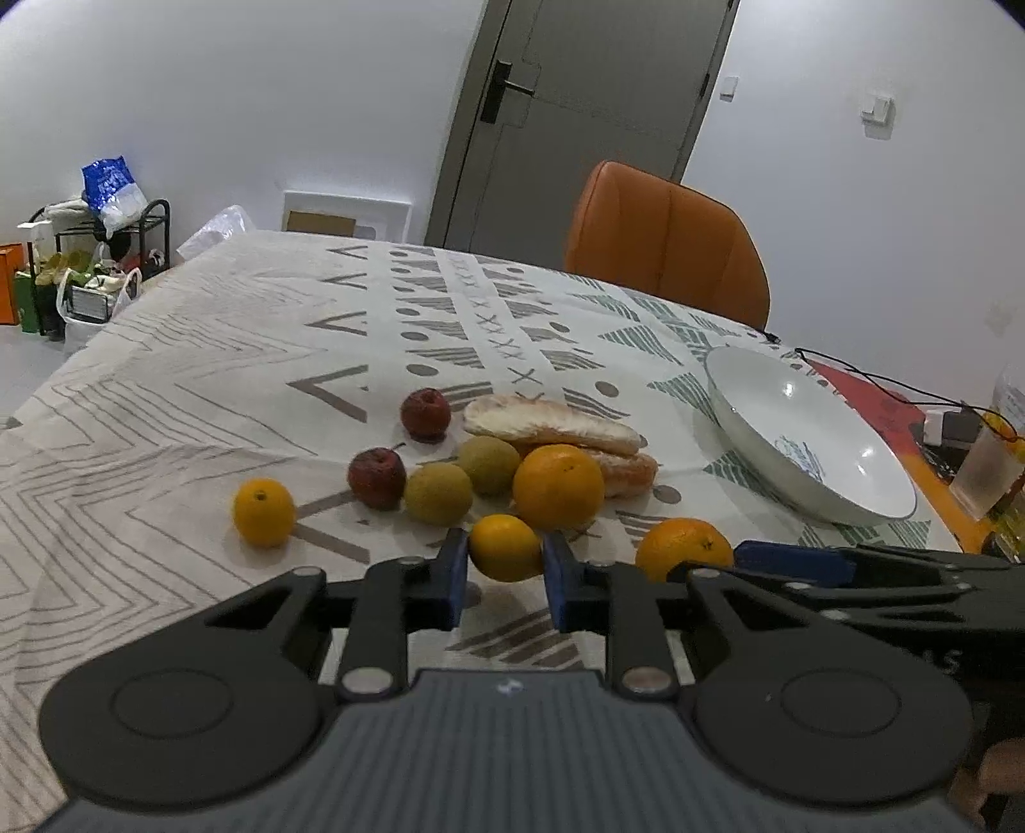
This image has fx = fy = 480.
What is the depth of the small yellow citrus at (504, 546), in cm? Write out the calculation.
Real size ~ 2.1 cm
Edges: (503, 513), (507, 583)
Apparent size = sqrt((507 - 503)**2 + (583 - 513)**2) = 70 px
Distance from the camera = focal length * real size / apparent size = 480 * 2.1 / 70 = 14.4 cm
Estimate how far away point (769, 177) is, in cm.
115.4
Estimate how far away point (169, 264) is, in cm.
137.3
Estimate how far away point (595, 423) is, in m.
0.236
